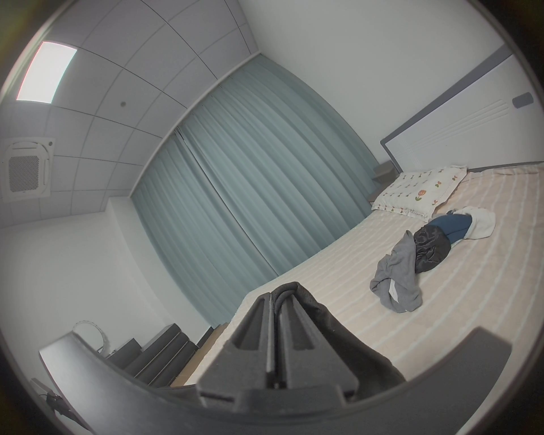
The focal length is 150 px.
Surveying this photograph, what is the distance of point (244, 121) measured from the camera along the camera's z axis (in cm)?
157.2

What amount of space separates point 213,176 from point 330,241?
1593 millimetres

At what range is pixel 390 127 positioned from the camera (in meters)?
0.843

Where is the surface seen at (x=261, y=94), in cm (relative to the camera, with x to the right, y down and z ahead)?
(-11.8, -153.1, 148.8)

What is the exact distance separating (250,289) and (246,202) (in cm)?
112.0

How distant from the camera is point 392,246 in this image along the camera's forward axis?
596 millimetres

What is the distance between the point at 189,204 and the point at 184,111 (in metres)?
1.407

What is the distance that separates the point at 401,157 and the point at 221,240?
2.083m

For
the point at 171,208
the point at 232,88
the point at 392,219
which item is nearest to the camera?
the point at 392,219

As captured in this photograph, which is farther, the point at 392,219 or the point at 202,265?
the point at 202,265

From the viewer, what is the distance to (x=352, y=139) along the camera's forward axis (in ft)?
4.501

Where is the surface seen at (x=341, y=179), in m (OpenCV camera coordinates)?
(0.743, -0.408, 1.445)

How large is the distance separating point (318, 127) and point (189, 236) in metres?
2.160

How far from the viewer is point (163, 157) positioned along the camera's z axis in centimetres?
187.2

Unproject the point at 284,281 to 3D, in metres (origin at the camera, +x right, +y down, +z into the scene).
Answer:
(0.108, 0.533, 1.166)

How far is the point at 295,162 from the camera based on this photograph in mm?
1516

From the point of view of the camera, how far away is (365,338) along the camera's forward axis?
320mm

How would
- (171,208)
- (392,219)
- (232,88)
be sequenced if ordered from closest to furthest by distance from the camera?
(392,219), (232,88), (171,208)

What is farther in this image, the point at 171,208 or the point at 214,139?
the point at 171,208

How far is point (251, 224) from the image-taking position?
169.1cm

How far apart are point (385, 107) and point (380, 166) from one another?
2.264 ft

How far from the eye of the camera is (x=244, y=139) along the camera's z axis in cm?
159.5
